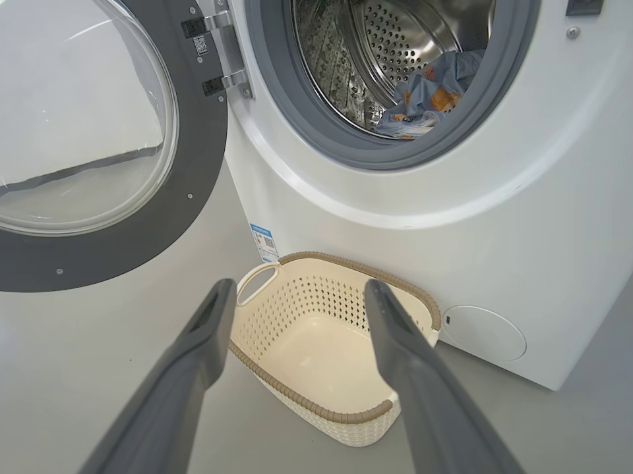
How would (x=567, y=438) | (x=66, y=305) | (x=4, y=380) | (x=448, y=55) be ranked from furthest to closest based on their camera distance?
(x=66, y=305)
(x=4, y=380)
(x=448, y=55)
(x=567, y=438)

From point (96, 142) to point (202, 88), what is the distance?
5.71 inches

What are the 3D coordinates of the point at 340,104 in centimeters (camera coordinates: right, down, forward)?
(4.4, -23.3, 56.9)

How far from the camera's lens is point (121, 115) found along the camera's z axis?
358 millimetres

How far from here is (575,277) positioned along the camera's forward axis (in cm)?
30.5

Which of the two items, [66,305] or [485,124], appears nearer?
[485,124]

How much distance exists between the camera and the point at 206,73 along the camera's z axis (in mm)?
400

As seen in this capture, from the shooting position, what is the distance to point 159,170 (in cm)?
40.8

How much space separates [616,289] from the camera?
0.29m

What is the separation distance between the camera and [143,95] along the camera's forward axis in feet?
1.19

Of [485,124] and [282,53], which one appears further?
[282,53]

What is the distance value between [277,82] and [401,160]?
18.8cm

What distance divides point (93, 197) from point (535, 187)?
0.47 m

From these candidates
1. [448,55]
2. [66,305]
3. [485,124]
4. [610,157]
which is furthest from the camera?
[66,305]

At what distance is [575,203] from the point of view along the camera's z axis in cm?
27.2

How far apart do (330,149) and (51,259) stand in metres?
0.39

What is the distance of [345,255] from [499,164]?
0.25 m

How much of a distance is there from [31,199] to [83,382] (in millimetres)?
348

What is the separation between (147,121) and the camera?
0.38 metres

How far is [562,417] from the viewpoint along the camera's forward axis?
388 millimetres

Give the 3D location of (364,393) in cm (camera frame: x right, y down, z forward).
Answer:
(6.8, 21.6, 44.7)

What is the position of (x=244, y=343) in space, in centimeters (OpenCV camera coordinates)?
(-10.8, 16.5, 48.6)

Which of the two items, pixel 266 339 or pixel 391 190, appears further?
pixel 266 339
